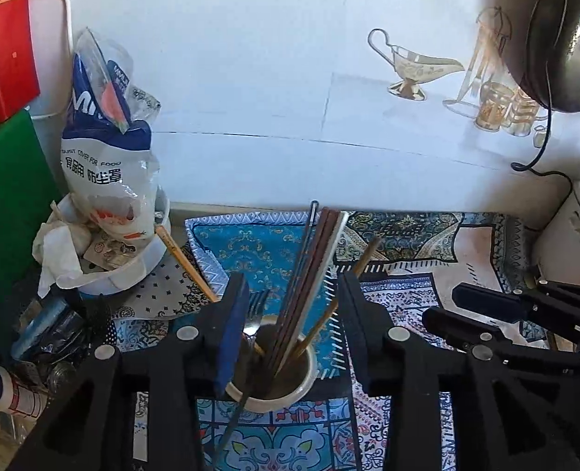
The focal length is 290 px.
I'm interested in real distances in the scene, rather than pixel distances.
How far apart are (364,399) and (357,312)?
0.934 feet

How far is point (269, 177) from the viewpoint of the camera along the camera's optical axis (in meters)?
0.397

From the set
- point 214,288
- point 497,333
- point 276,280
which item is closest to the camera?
point 497,333

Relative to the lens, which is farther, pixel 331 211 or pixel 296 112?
pixel 296 112

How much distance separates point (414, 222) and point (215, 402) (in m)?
0.395

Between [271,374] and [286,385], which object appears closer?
[286,385]

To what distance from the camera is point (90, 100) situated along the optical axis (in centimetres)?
18.3

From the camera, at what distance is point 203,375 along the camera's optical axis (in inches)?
2.78

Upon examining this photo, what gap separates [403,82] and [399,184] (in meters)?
0.163

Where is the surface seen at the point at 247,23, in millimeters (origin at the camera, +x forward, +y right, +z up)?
(239, -47, 222)

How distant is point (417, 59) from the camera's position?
0.860 feet

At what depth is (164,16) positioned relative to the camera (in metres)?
0.222

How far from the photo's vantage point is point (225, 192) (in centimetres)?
41.8

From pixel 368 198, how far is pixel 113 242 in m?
0.376

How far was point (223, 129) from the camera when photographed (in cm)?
33.9

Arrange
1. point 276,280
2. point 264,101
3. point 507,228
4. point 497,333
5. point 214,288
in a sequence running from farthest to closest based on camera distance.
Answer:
1. point 507,228
2. point 276,280
3. point 214,288
4. point 264,101
5. point 497,333

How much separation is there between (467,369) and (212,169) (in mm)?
381

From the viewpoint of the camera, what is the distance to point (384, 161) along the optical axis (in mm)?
377

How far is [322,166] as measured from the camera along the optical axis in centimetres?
38.4

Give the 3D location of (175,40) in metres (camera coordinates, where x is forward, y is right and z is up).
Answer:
(0.245, -0.131, 0.215)

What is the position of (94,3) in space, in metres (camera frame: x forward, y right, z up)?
(0.188, -0.236, 0.264)

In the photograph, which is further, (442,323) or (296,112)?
(296,112)

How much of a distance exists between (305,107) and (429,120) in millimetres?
168
